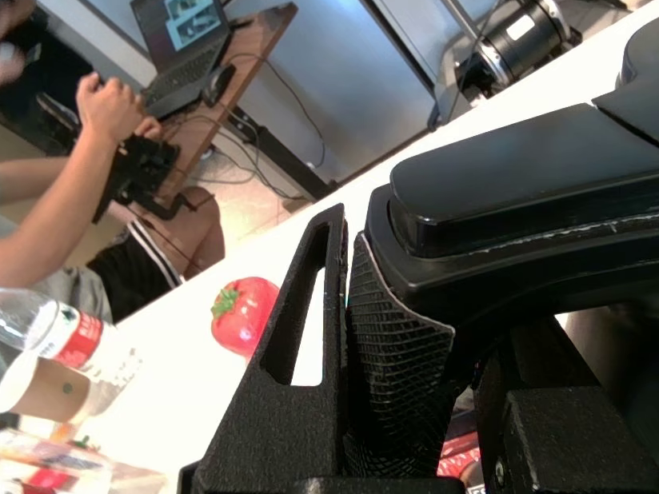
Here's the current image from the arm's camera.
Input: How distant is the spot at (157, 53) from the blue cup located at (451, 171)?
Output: I can't tell, because I don't see any blue cup.
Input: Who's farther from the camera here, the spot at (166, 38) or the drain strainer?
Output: I don't see the drain strainer anywhere in the frame.
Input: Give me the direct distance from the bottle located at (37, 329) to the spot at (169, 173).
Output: Estimated: 0.60 m.
